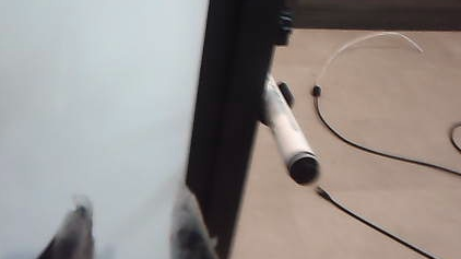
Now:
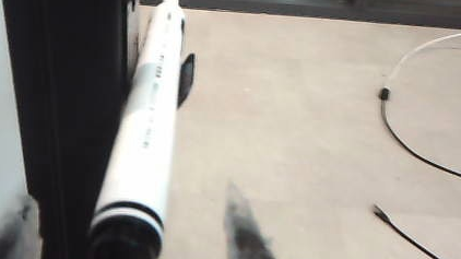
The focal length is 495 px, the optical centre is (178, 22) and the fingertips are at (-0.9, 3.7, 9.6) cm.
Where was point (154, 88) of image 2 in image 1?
[281, 102]
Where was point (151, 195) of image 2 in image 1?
[311, 148]
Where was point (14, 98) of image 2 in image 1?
[192, 115]
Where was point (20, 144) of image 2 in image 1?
[187, 144]
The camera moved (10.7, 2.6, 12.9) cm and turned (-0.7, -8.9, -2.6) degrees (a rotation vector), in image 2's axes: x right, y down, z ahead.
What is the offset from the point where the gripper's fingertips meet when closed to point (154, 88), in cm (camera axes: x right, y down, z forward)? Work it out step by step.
Same point in image 1: (281, 102)
Lens distortion: small
With the camera's turn undone = (281, 102) rotated by (0.7, 8.9, 2.6) degrees = (360, 106)
Parallax in x = 360 − 154 = 206 px
Pixels from centre = 360 − 178 = 182 px
Depth = (focal length × move right − pixels from centre × move ahead) ÷ parallax = (495 × 10.7 − 182 × 12.9) ÷ 206 = (5296.5 − 2347.8) ÷ 206 = 2948.7 ÷ 206 = 14.3 cm
Right of the camera = (x − centre x) × depth ÷ focal length = (154 − 178) × 14.3 ÷ 495 = -0.7 cm
Down from the camera = (y − centre y) × depth ÷ focal length = (88 − 22) × 14.3 ÷ 495 = 1.9 cm
Offset = (right, down, depth) − fingertips = (-0.7, 1.9, 14.3) − (-0.9, 3.7, 9.6) = (0.2, -1.8, 4.7) cm
If I closed now, would that point be between the fingertips? no
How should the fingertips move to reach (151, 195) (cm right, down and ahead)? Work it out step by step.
Same point in image 1: (311, 148)
Lens distortion: small
With the camera's turn undone = (311, 148) rotated by (0.7, 8.9, 2.6) degrees = (391, 156)
Parallax in x = 391 − 151 = 240 px
Pixels from centre = 391 − 178 = 213 px
Depth = (focal length × move right − pixels from centre × move ahead) ÷ parallax = (495 × 10.7 − 213 × 12.9) ÷ 240 = (5296.5 − 2747.7) ÷ 240 = 2548.8 ÷ 240 = 10.6 cm
Right of the camera = (x − centre x) × depth ÷ focal length = (151 − 178) × 10.6 ÷ 495 = -0.6 cm
Down from the camera = (y − centre y) × depth ÷ focal length = (195 − 22) × 10.6 ÷ 495 = 3.7 cm
Offset = (right, down, depth) − fingertips = (-0.6, 3.7, 10.6) − (-0.9, 3.7, 9.6) = (0.3, 0.0, 1.0) cm
If I closed now, would that point be between the fingertips? maybe
